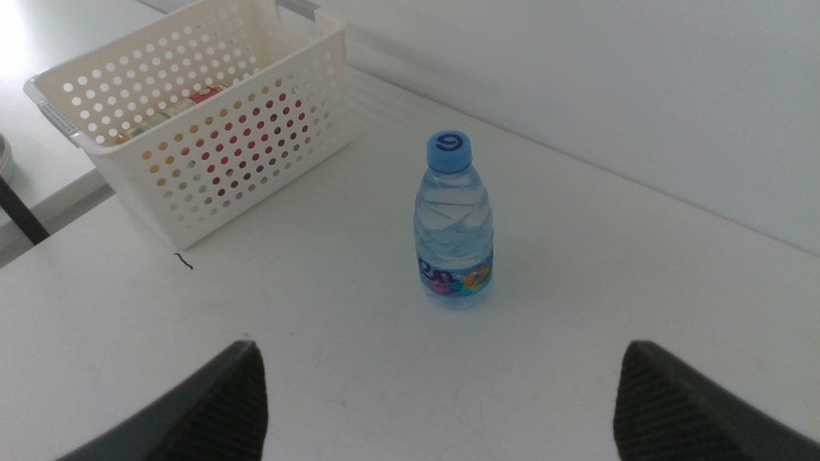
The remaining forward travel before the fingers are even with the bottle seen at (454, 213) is 298 millimetres.
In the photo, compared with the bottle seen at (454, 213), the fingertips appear lower.
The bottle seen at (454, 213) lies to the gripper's right.
